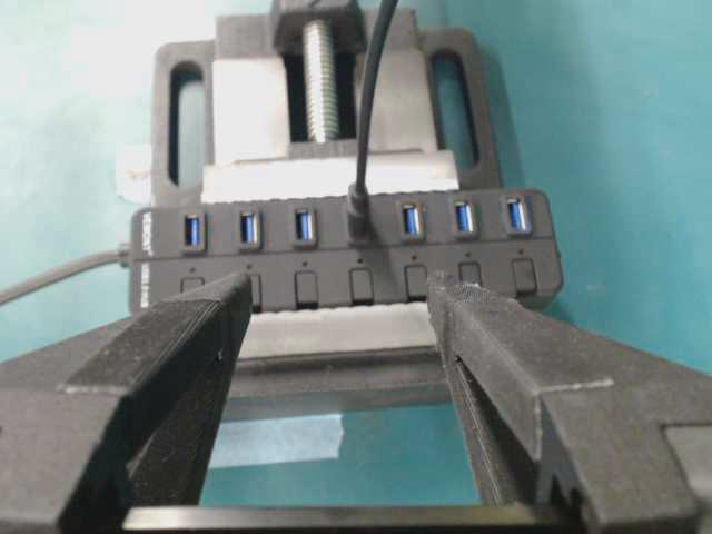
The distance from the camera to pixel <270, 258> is 10.7 in.
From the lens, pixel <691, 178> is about 14.0 in away.
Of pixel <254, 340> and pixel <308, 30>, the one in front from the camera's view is pixel <254, 340>.
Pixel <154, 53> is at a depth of 14.6 in.
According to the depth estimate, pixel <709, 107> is 14.6 in from the camera.
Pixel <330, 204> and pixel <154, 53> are 6.1 in apart.
